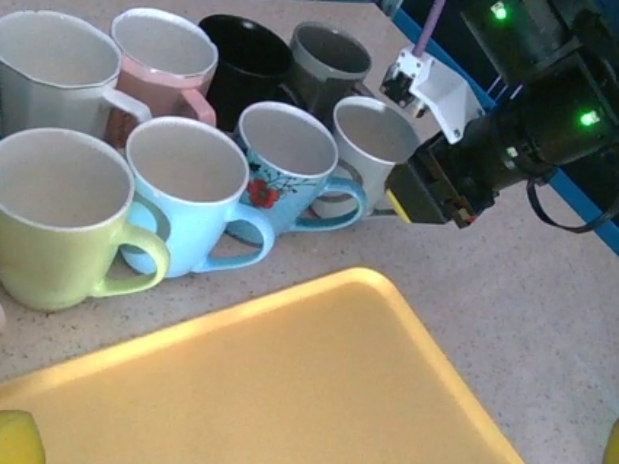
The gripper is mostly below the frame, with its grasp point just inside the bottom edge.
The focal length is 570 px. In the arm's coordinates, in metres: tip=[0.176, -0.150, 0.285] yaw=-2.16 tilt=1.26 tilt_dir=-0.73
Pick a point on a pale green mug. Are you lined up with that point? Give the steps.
Pale green mug: at (58, 190)
Where the gripper would land if lowered straight down: below the picture
Offset right in the picture ≈ -0.096 m
Offset up in the picture ≈ 0.226 m
Picture right, in the arm's axes = (cos(yaw), sin(yaw)) = (cos(-2.16), sin(-2.16)) = (-0.556, -0.831)
Picture up, in the arm's axes = (-sin(yaw), cos(yaw)) = (0.831, -0.556)
Move = offset right × picture right + offset up × picture up = -0.096 × (-0.556, -0.831) + 0.226 × (0.831, -0.556) = (0.241, -0.046) m
Target = tip + move = (0.176, -0.150) + (0.241, -0.046) = (0.417, -0.196) m
Distance to move = √(0.241² + (-0.046)²) = 0.245 m
Lined up (within 0.02 m)? 0.245 ≥ 0.02, so no
